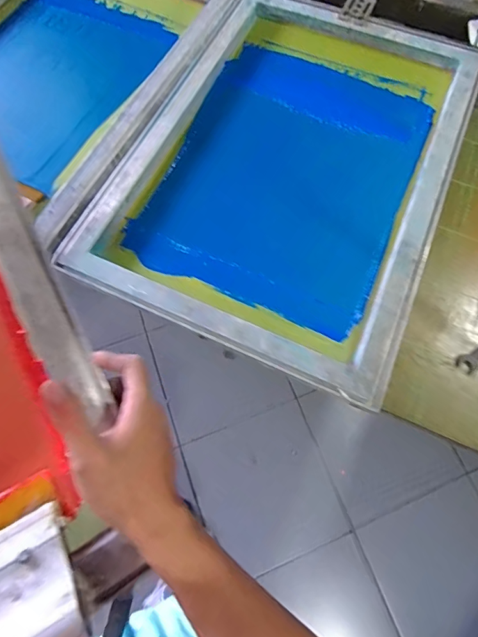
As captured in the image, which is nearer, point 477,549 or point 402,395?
point 402,395

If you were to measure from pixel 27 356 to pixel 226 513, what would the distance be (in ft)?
3.847

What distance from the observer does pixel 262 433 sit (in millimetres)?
1480

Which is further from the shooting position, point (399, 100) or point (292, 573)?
point (292, 573)

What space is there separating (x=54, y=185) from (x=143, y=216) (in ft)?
0.498

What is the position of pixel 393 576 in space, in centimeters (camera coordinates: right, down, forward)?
(43.6, 71.3, 133.1)

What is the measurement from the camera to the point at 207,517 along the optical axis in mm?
1437

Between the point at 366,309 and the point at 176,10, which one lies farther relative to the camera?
the point at 176,10

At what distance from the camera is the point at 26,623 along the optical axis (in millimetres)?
342

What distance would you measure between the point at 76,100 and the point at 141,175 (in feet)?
0.767

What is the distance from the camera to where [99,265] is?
616 mm

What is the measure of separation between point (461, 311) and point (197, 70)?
1.916ft

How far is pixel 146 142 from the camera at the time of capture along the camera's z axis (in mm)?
679

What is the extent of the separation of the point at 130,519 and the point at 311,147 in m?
0.588

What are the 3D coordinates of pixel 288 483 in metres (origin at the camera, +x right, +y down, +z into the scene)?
(0.156, 0.497, 1.430)

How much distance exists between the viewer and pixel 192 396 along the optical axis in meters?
1.532

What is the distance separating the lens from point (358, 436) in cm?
144.1

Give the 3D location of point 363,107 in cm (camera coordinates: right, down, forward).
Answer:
(21.9, -37.2, 71.8)

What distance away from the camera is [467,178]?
2.286 feet

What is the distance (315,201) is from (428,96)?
0.994 feet

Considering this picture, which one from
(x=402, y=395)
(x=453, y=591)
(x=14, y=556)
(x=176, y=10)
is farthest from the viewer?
(x=453, y=591)

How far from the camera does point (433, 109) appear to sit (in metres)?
0.703

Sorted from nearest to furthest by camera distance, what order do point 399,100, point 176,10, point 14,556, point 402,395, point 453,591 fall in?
1. point 14,556
2. point 402,395
3. point 399,100
4. point 176,10
5. point 453,591
